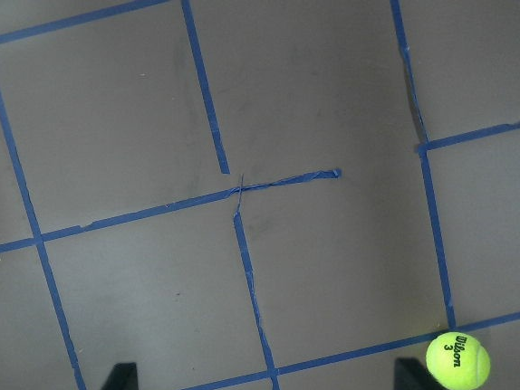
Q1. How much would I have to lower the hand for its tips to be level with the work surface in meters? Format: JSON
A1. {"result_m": 0.363}

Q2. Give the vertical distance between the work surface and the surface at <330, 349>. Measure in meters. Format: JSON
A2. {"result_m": 0.000}

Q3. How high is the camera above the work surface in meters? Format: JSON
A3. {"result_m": 0.514}

